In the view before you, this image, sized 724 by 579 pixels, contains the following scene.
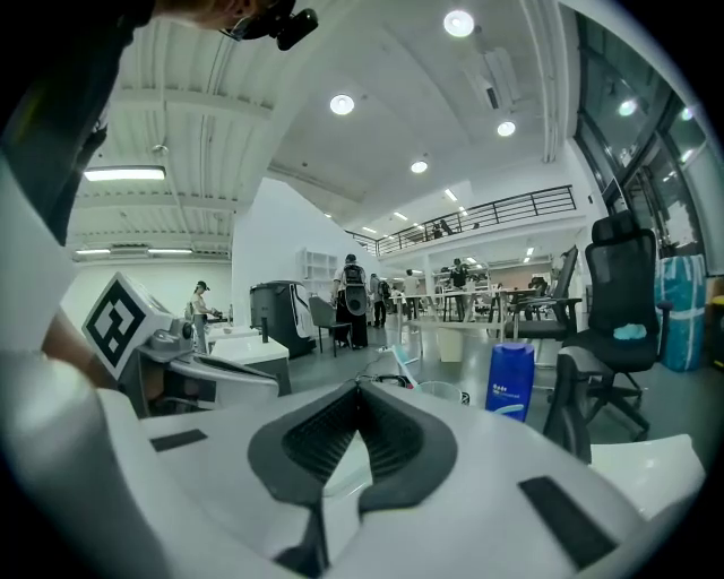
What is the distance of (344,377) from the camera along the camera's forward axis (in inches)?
59.34

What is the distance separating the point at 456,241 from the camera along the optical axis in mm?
4623

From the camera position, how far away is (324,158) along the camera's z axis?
4282 mm

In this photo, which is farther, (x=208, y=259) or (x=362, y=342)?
(x=208, y=259)

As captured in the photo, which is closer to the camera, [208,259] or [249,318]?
[249,318]

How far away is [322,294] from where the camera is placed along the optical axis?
3.600 meters

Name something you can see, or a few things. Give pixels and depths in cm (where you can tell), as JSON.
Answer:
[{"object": "blue bottle", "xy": [513, 382], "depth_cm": 14.1}, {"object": "clear greenish cup", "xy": [442, 394]}]

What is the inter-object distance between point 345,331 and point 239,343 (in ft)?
5.058

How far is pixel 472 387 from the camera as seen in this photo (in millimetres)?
1081

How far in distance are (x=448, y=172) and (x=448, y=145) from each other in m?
0.903

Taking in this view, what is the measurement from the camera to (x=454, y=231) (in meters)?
5.163

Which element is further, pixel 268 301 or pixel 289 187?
pixel 289 187

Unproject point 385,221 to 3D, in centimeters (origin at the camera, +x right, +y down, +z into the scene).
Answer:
(102.8, -336.9, 731.5)

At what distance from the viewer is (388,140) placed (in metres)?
3.775

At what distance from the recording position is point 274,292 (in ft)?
6.545

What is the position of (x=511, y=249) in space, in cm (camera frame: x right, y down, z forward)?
(476.0, -147.4, 432.1)

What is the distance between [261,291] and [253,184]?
137.9cm

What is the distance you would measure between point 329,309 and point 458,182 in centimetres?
573.2
